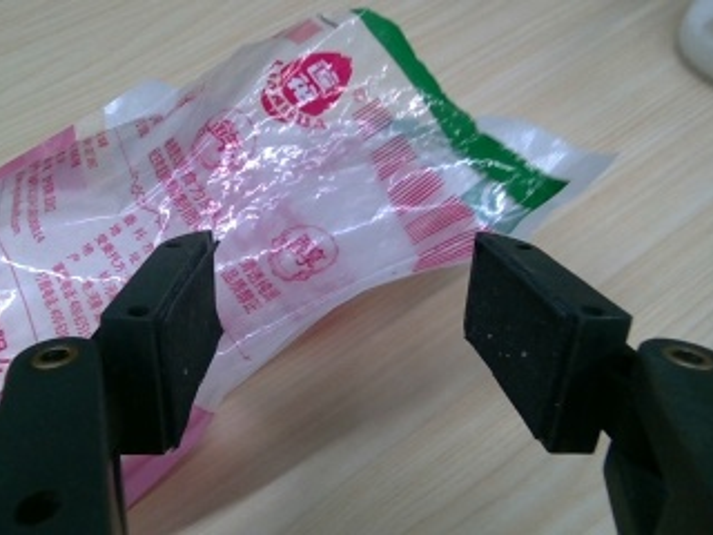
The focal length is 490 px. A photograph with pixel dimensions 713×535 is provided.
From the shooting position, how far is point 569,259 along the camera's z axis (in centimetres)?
18.1

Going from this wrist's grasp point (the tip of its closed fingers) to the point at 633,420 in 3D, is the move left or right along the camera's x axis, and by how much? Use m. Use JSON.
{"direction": "right", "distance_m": 0.040}

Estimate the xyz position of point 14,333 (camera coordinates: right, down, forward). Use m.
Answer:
(-0.092, 0.018, 0.121)

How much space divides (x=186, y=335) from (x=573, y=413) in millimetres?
64

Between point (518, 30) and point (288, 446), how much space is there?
233 millimetres

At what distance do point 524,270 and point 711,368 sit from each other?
0.030m

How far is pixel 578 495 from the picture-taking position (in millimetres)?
139

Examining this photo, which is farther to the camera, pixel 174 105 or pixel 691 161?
pixel 691 161

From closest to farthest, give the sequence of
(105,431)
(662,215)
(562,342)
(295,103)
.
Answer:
(105,431) → (562,342) → (295,103) → (662,215)

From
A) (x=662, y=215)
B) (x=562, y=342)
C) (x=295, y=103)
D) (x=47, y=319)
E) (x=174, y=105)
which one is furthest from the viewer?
(x=662, y=215)

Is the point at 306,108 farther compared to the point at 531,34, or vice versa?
the point at 531,34

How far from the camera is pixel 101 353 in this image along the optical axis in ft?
0.223

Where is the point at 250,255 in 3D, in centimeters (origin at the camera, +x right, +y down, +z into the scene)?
(-3.0, -0.3, 13.6)

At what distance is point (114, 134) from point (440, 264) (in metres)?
0.122

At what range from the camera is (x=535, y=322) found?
84mm

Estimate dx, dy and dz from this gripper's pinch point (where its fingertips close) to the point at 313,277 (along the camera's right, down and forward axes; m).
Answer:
(-0.012, 0.001, 0.021)

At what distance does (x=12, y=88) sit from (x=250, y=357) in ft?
0.759

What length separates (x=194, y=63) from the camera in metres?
0.249

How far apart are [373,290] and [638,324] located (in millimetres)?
87

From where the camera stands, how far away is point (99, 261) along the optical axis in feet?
0.433

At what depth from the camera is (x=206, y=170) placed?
0.139 metres

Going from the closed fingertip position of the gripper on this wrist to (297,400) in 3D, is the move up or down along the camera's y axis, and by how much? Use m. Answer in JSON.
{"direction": "down", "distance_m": 0.040}

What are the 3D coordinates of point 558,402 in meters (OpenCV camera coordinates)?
(0.032, 0.021, 0.080)

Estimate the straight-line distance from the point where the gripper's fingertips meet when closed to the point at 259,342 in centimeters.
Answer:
3.4

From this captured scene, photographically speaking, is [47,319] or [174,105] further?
[174,105]

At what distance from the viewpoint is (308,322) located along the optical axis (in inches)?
5.10

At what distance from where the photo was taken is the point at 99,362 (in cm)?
6.5
